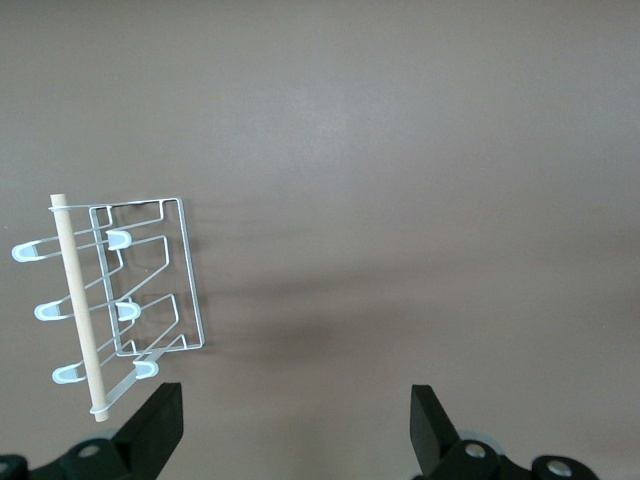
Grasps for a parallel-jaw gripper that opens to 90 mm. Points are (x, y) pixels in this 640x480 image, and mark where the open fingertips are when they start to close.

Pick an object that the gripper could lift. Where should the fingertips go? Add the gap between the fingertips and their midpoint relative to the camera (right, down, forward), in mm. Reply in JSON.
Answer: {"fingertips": [[39, 230], [52, 265]], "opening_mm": 42, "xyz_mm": [-317, 5, 440]}

